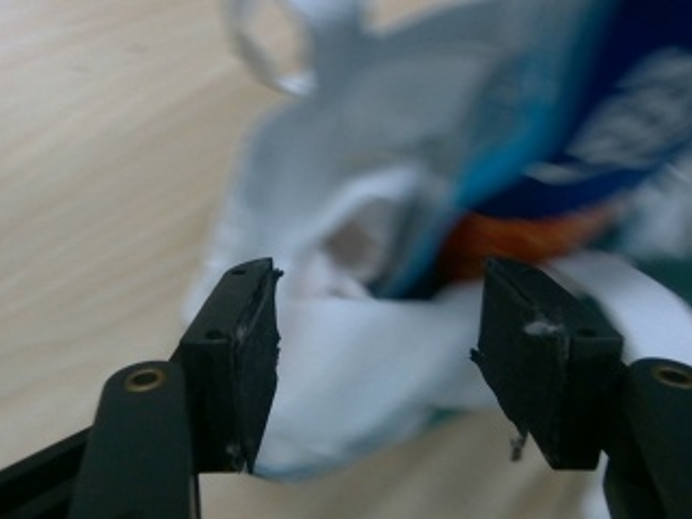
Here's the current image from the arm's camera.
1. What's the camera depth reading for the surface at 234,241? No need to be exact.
8 inches.
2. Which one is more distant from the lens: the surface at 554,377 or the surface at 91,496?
The surface at 554,377.
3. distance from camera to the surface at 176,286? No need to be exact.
9 inches.
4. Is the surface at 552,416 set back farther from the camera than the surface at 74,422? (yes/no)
No.
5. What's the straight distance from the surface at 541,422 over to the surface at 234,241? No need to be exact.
6 inches.
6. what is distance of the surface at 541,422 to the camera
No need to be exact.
3 inches.
